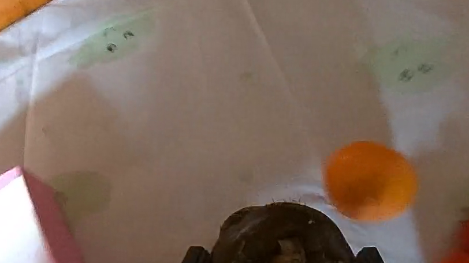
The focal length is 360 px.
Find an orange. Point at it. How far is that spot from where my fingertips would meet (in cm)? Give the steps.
Where the fingertips would meet: pixel (280, 253), depth ≈ 13.1 cm
Orange: pixel (372, 184), depth ≈ 13.5 cm
Forward = object depth − fingertip depth = 13.5 − 13.1 = 0.4 cm
Right of the fingertips ≈ 3.5 cm
Down from the fingertips ≈ -2.6 cm
Distance = √(forward² + right² + down²) = √(0.4² + 3.5² + (-2.6)²) = 4.4 cm
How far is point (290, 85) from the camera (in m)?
0.189
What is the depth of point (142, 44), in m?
0.207
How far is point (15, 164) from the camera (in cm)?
17.0
